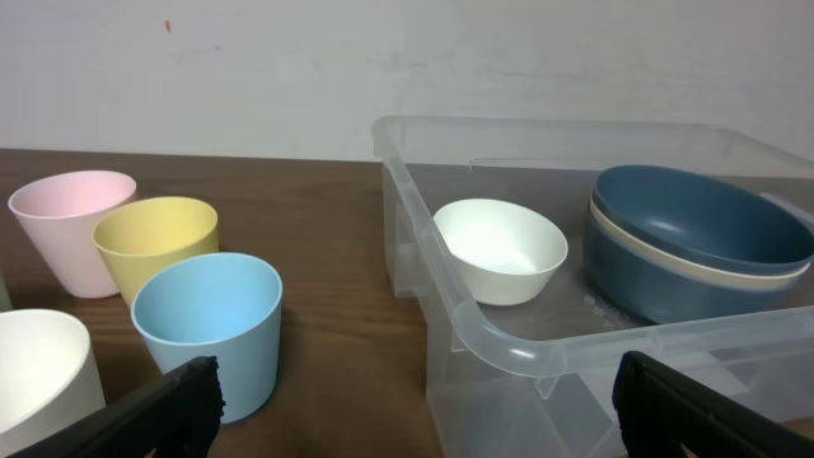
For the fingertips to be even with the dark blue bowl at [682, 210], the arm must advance 317 millimetres.
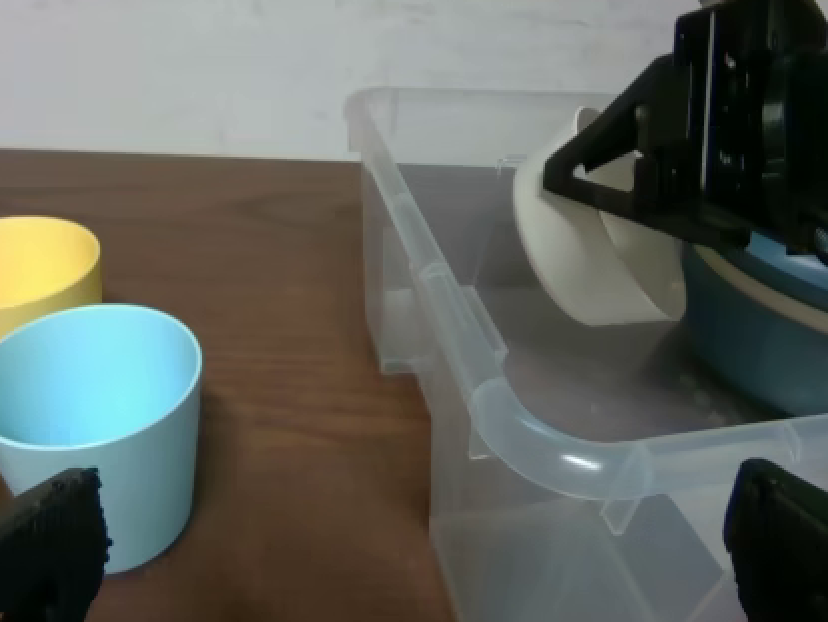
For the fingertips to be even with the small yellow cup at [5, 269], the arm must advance 210 millimetres.
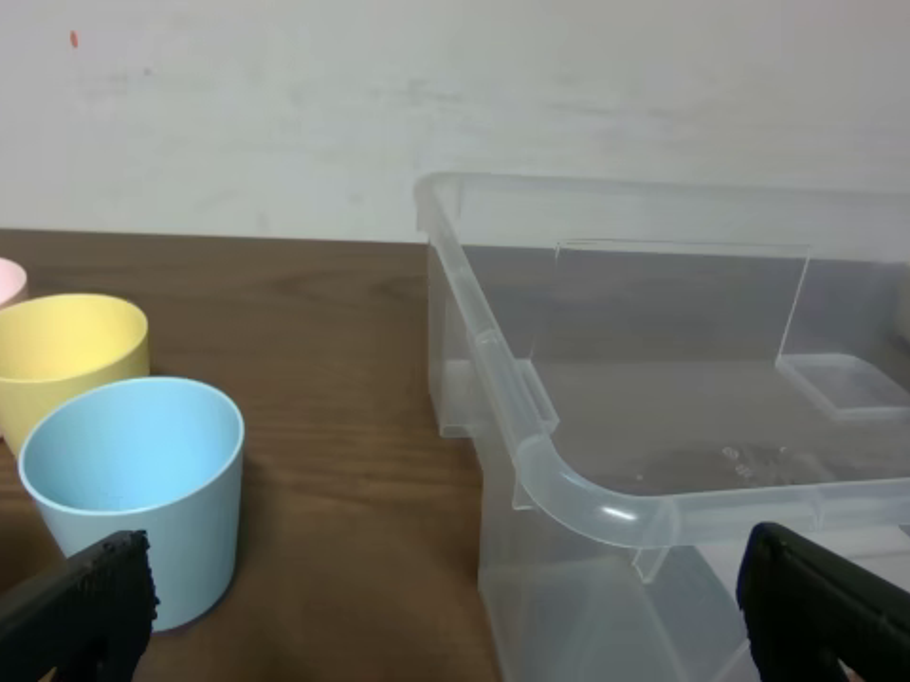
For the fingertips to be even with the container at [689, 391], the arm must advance 303 millimetres.
